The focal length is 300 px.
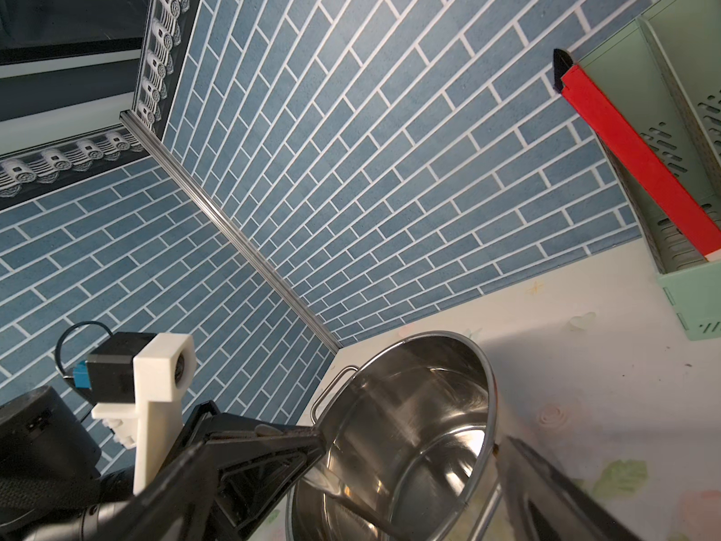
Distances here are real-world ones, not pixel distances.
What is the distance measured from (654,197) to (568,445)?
26.6 centimetres

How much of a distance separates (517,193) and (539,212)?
5.3cm

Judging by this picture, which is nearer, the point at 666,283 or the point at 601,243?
the point at 666,283

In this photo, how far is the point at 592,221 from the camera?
0.574 m

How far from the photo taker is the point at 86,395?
0.615ft

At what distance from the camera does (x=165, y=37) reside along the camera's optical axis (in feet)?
2.331

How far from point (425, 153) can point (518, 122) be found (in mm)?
165

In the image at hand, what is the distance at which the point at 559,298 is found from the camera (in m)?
0.547

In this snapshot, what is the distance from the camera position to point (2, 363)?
0.568 meters

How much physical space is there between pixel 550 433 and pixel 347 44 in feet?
2.167

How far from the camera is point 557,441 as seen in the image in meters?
0.367

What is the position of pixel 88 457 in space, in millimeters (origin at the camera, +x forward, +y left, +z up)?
(208, 198, -127)

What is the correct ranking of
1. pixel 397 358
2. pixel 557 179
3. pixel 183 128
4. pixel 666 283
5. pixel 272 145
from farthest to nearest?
pixel 183 128
pixel 272 145
pixel 557 179
pixel 397 358
pixel 666 283

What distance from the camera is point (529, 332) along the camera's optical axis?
1.744 ft

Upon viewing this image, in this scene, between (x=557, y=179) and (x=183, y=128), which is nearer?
(x=557, y=179)

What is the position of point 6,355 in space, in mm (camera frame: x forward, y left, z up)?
(574, 713, -158)

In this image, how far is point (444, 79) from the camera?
548mm
